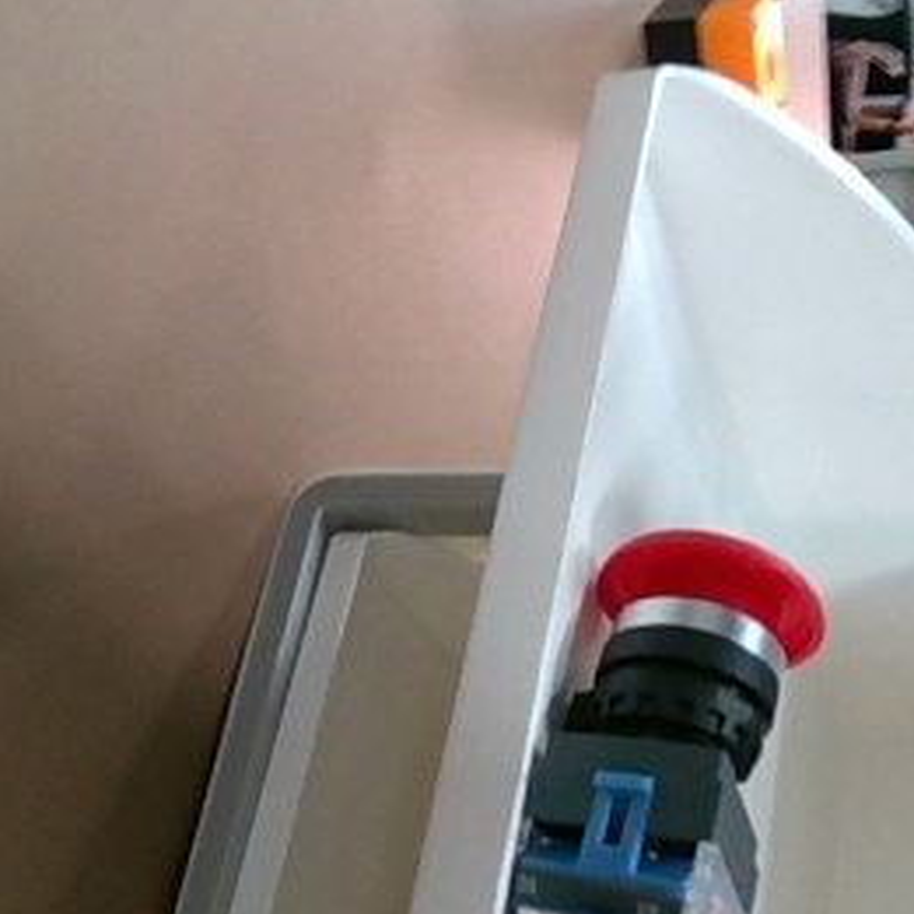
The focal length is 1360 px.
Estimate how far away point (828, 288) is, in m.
0.285
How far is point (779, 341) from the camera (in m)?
0.294
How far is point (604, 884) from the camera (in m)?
0.181
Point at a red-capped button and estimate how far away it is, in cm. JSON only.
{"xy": [709, 565], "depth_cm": 21.6}
